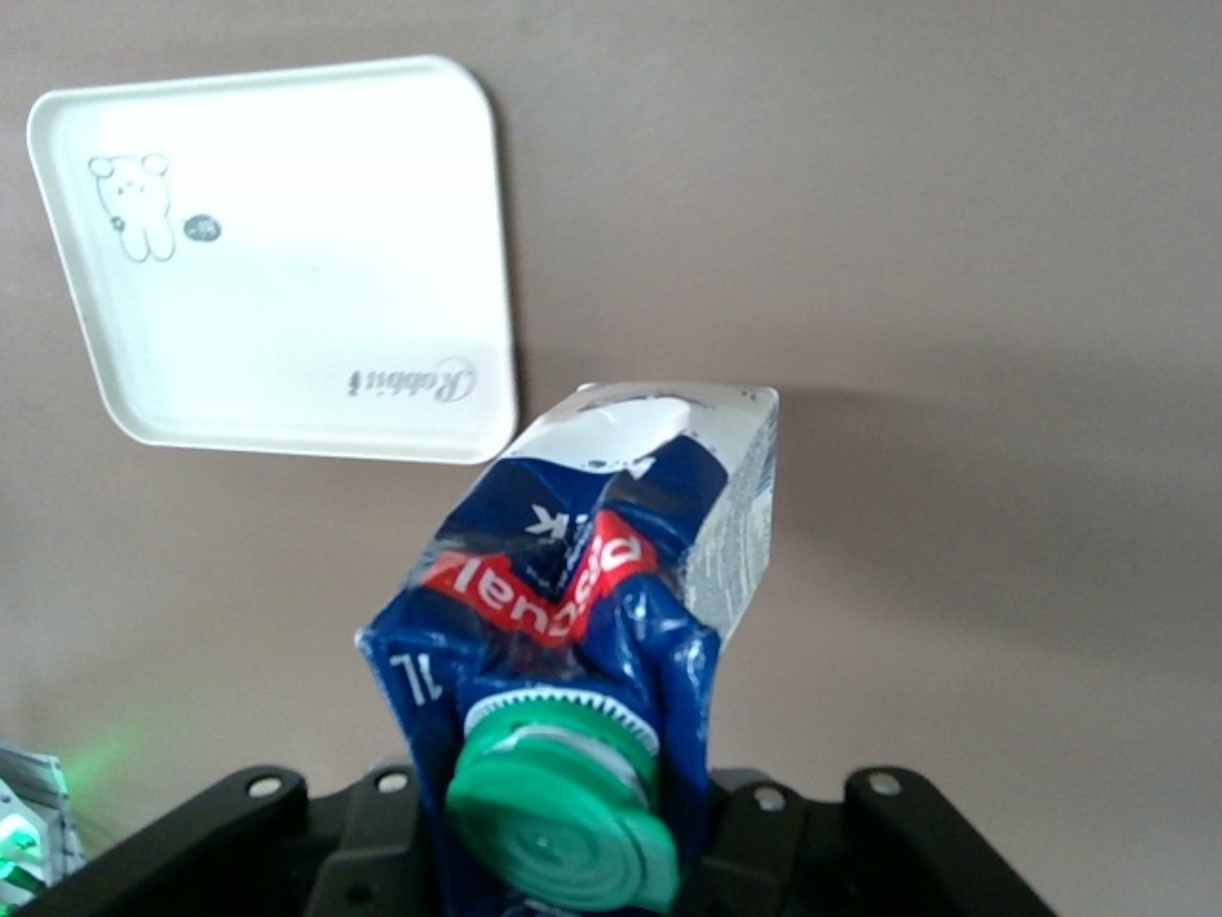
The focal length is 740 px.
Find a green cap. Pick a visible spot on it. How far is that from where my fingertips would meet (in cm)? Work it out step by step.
Where the fingertips would meet: at (567, 730), depth: about 16.4 cm
Green cap: at (554, 788), depth: about 9.1 cm
Ahead = object depth - fingertip depth = 9.1 - 16.4 = -7.3 cm
Right of the fingertips: about 0.3 cm
Down from the fingertips: about -1.9 cm
Straight-line distance = sqrt(ahead^2 + right^2 + down^2) = sqrt((-7.3)^2 + 0.3^2 + (-1.9)^2) = 7.5 cm
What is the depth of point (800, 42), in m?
0.337
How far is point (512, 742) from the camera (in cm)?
9.5
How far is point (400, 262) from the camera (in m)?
0.426
